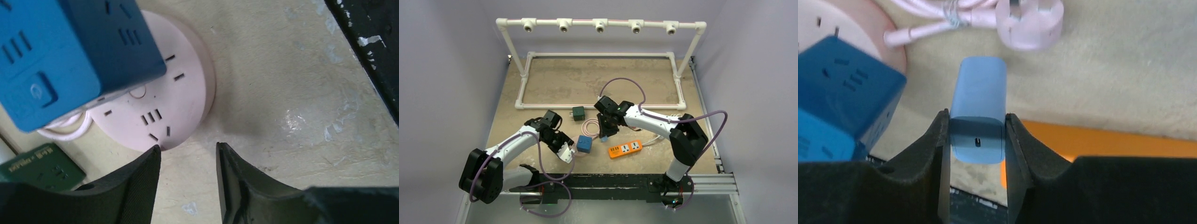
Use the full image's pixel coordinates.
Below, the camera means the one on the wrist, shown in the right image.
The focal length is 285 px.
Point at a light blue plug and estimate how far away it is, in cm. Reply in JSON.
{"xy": [981, 93], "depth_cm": 14.2}
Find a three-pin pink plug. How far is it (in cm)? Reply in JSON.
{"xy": [1029, 18], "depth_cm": 15.0}
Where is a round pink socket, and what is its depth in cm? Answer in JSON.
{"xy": [799, 21], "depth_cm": 18.3}
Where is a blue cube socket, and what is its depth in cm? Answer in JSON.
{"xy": [825, 97], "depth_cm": 14.7}
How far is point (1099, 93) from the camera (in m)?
0.195
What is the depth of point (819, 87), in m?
0.150
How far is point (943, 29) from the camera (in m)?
0.185
